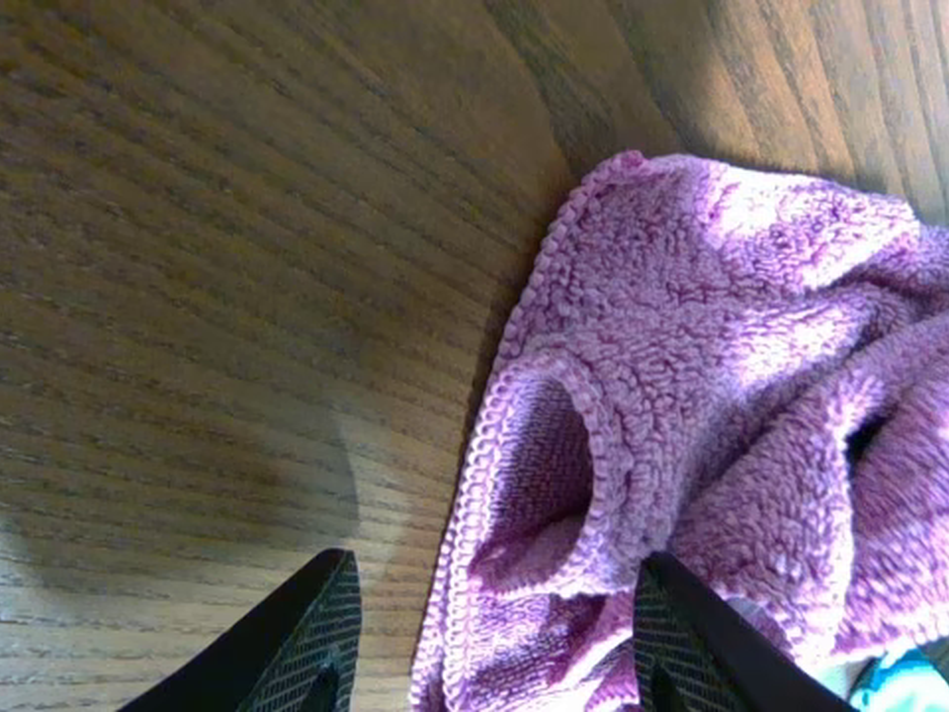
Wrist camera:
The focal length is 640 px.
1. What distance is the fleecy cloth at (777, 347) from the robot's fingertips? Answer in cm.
6.7 cm
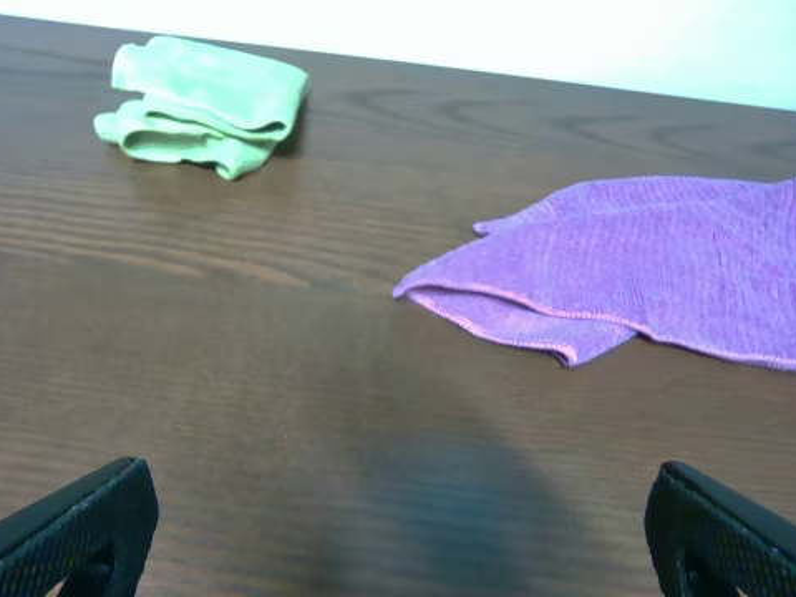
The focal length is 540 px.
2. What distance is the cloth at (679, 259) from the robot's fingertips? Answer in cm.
34.8 cm
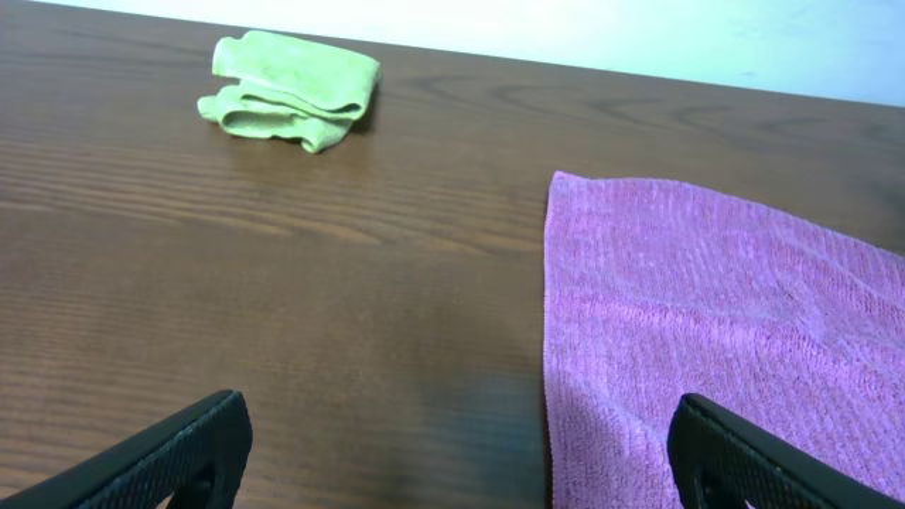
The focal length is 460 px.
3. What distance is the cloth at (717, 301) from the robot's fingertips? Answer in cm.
28.3 cm
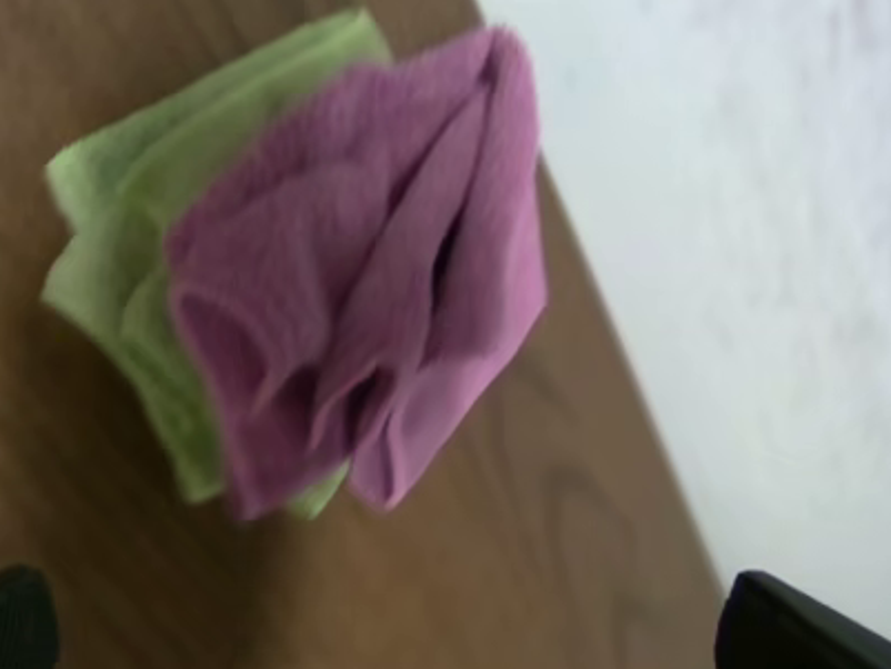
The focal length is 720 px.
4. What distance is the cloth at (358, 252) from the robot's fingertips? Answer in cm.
11.8 cm
